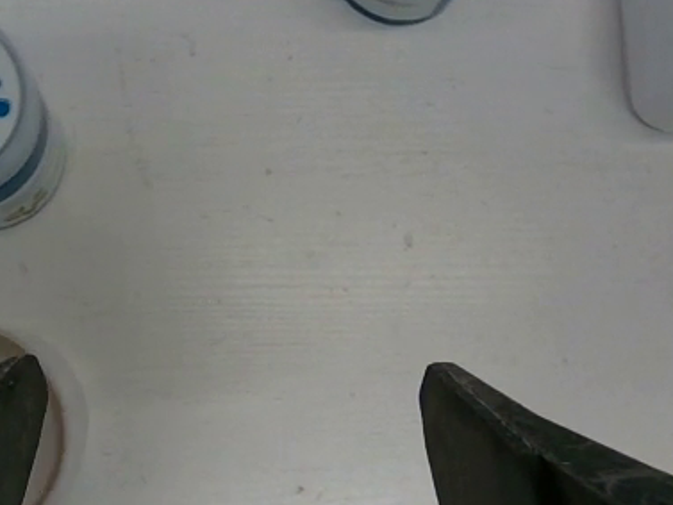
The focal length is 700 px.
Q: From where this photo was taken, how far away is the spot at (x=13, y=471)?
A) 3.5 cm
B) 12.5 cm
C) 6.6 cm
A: B) 12.5 cm
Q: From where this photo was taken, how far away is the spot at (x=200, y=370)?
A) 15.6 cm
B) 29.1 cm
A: B) 29.1 cm
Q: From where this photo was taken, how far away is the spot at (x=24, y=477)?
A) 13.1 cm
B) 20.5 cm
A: A) 13.1 cm
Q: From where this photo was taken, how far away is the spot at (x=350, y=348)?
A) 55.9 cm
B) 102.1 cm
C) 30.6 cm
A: C) 30.6 cm
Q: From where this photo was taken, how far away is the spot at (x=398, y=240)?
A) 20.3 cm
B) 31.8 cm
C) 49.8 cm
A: B) 31.8 cm
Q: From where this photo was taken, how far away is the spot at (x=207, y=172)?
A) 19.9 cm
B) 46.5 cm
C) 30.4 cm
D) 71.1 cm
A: C) 30.4 cm
